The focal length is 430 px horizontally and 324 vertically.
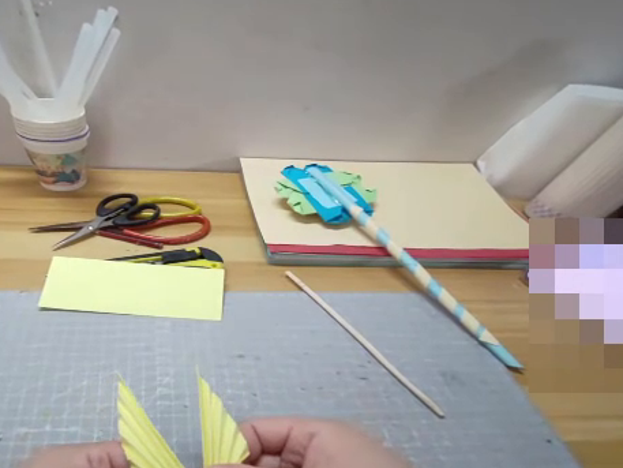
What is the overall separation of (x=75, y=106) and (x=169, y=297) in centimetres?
24.6

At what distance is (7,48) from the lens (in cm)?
36.7

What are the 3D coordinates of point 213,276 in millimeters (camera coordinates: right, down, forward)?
(-81, 46, 359)

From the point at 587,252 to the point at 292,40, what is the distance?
362 millimetres

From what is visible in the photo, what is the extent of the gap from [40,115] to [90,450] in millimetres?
375

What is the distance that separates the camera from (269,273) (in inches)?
15.74

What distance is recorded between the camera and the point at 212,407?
0.670 ft

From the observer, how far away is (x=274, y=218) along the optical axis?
45.6 cm

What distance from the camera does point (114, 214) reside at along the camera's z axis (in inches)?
16.12

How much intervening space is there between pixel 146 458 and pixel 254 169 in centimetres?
42.7

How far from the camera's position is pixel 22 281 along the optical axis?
312 mm

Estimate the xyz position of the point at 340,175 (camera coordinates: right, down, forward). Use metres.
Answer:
(0.025, -0.080, 0.510)

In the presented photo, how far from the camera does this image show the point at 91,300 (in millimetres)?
306

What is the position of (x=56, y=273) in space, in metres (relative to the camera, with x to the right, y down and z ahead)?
(-0.205, 0.038, 0.313)

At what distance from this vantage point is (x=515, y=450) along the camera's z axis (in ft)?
1.013

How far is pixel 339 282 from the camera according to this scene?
1.356ft

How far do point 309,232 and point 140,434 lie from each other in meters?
0.303

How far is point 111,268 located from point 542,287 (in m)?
0.387
